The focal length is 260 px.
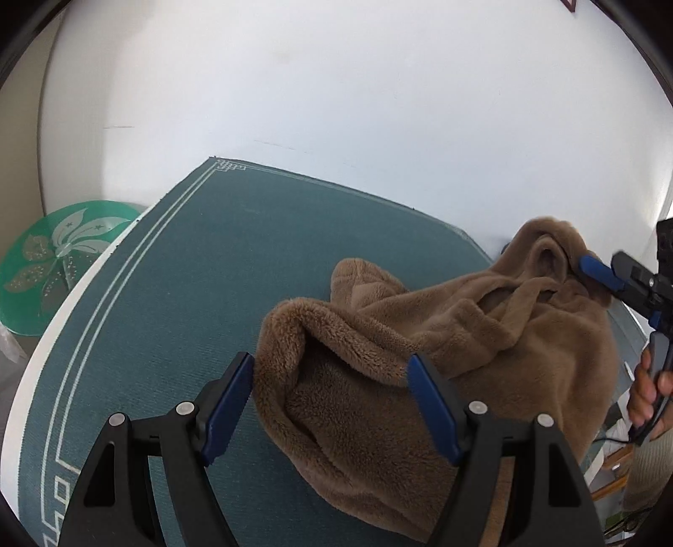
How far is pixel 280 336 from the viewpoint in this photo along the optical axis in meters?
0.12

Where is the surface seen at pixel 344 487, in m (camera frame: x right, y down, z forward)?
(0.005, 0.100, 0.102)

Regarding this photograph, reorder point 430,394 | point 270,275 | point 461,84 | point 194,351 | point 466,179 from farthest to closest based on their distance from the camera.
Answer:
point 466,179
point 461,84
point 270,275
point 194,351
point 430,394

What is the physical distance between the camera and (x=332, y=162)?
548 millimetres

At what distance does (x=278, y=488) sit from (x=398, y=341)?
0.378 ft

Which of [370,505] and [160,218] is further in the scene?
[160,218]

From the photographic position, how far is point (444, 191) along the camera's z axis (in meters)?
0.62

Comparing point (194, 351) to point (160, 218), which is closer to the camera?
point (194, 351)

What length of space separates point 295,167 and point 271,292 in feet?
1.37

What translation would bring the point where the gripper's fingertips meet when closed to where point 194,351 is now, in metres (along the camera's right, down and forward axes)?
(-0.103, 0.011, 0.036)

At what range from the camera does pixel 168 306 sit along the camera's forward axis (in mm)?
183

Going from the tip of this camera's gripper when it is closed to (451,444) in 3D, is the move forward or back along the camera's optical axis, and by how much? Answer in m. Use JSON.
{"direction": "back", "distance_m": 0.068}

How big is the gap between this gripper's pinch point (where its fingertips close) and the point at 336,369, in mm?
12

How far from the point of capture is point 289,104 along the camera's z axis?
43.8cm

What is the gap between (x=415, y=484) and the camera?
0.312 feet

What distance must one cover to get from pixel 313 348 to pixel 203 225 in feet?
0.76

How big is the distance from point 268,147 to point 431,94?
395 mm

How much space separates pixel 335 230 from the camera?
38.1 centimetres

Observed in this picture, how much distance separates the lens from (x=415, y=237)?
48.5 centimetres

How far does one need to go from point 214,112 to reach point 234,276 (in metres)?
0.44

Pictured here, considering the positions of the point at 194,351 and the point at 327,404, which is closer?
the point at 327,404

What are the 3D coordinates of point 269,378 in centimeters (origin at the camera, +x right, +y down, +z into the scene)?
(-3.1, 4.2, 11.3)

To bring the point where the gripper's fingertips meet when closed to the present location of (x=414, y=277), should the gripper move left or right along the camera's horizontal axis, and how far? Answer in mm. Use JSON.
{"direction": "right", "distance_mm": 112}

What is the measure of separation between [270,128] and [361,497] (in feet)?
1.99

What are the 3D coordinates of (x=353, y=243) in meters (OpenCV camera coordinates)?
(0.025, -0.066, 0.370)

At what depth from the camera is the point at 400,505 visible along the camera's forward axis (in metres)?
0.09

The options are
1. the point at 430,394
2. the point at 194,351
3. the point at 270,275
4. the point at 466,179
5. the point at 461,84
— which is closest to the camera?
the point at 430,394
